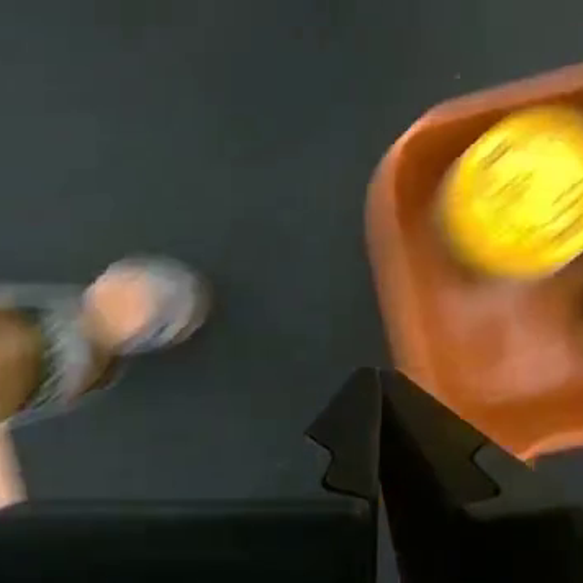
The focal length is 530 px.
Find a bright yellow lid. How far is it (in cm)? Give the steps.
Location: (534, 185)
Endpoints: (484, 134), (581, 251)
Size in the image = sqrt((581 - 484)**2 + (251 - 134)**2) = 152 px
Physical size ~ 4.8 cm
Depth = focal length * physical size / size in the image = 530 * 4.8 / 152 = 16.7 cm
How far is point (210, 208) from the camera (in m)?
0.293
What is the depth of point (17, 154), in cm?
30.6
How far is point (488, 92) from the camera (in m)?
0.276
